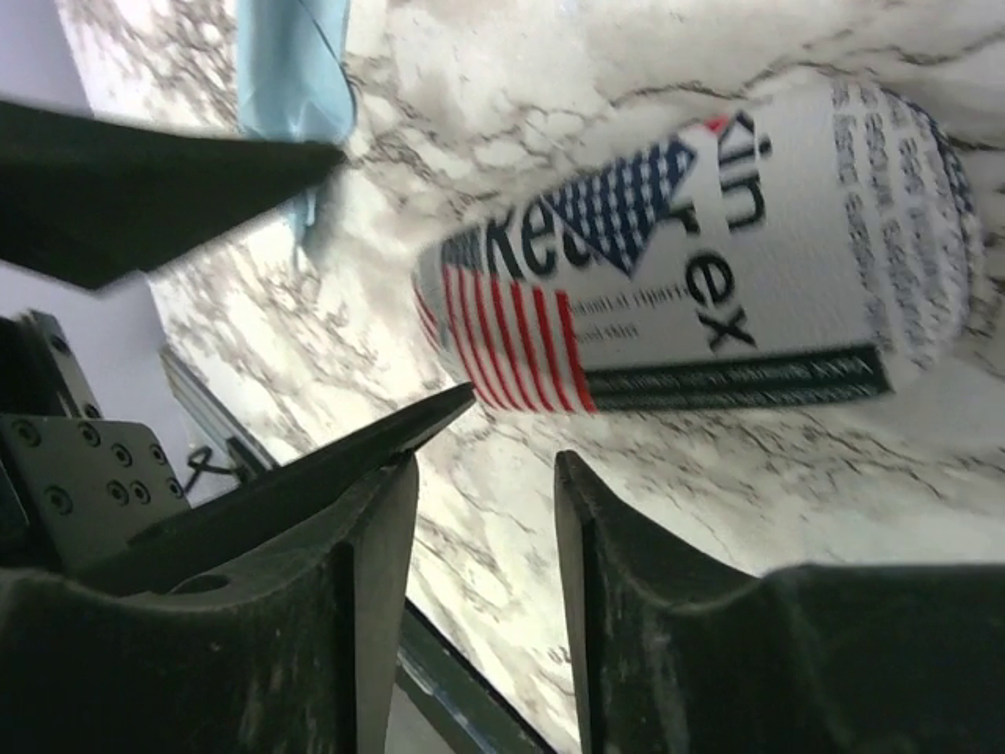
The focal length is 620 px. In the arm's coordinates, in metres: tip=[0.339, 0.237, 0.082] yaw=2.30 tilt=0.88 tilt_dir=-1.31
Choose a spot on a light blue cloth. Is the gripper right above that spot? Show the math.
Light blue cloth: at (294, 95)
Where the gripper would land: (572, 412)
Offset right in the picture ≈ -0.182 m
Offset up in the picture ≈ 0.070 m
Picture right, in the arm's axes = (cos(yaw), sin(yaw)) = (cos(2.30), sin(2.30)) = (-0.666, 0.746)
Picture up, in the arm's axes = (-sin(yaw), cos(yaw)) = (-0.746, -0.666)
Move = offset right × picture right + offset up × picture up = -0.182 × (-0.666, 0.746) + 0.070 × (-0.746, -0.666) = (0.069, -0.182) m
New position = tip + move = (0.339, 0.237) + (0.069, -0.182) = (0.408, 0.055) m
Distance to move = √(0.069² + (-0.182)²) = 0.195 m
Lined up (within 0.02 m)? 0.195 ≥ 0.02, so no
